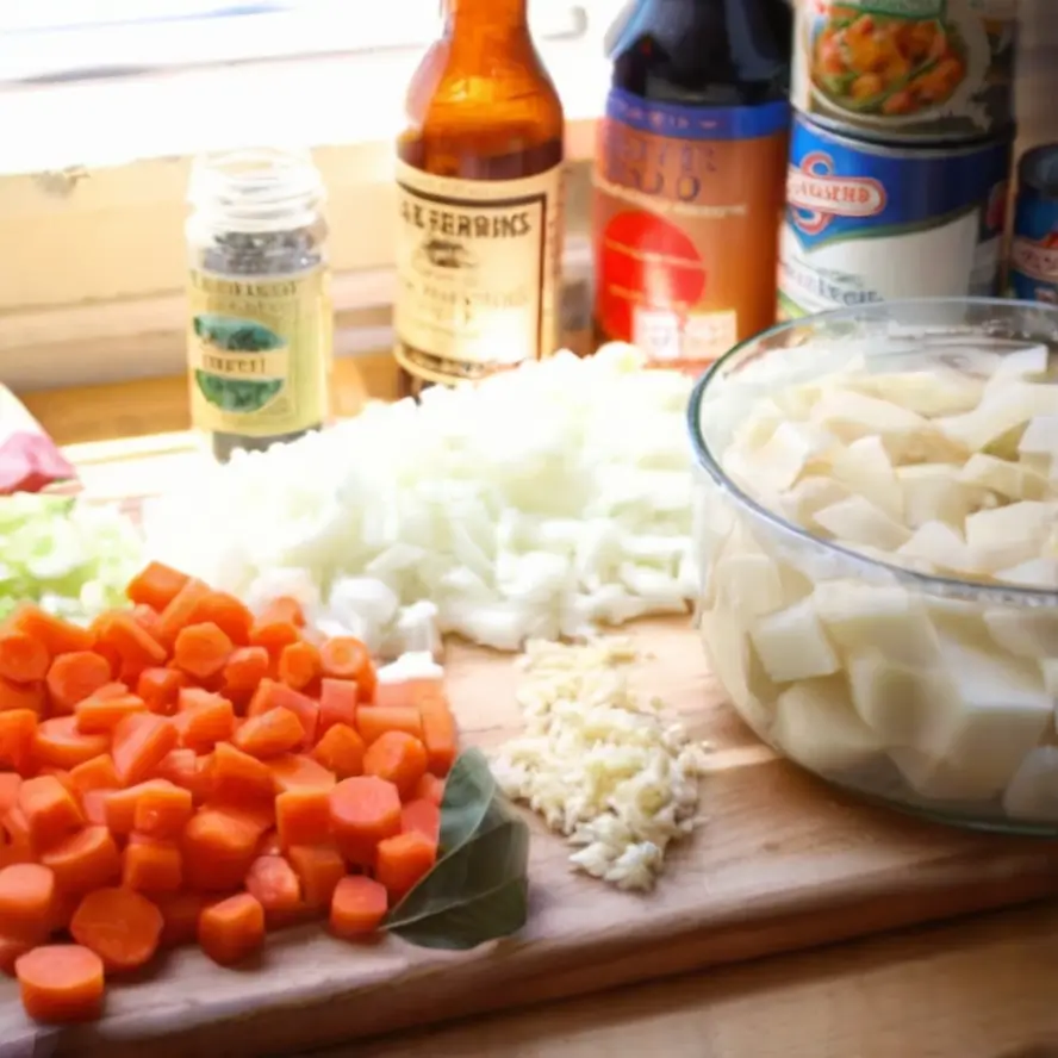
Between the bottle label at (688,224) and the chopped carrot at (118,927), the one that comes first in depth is the chopped carrot.
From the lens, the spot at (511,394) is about 88 cm away.
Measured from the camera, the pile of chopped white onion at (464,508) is 83 cm away.
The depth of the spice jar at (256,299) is 86 cm.
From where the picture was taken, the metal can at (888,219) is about 86 cm away.
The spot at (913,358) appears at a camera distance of 82 cm.
